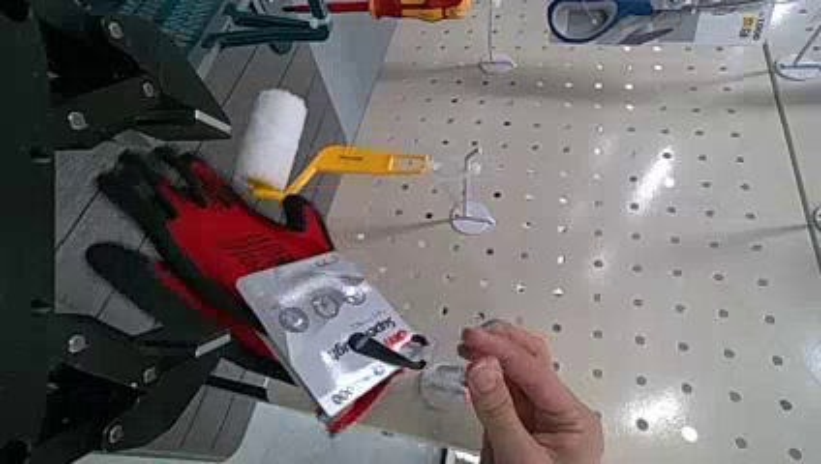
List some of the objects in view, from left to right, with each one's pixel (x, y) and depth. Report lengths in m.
- yellow handled paint roller: [270, 144]; 0.328 m
- metal pegboard hook: [469, 217]; 0.370 m
- metal pegboard hook: [494, 62]; 0.462 m
- metal pegboard hook: [792, 68]; 0.398 m

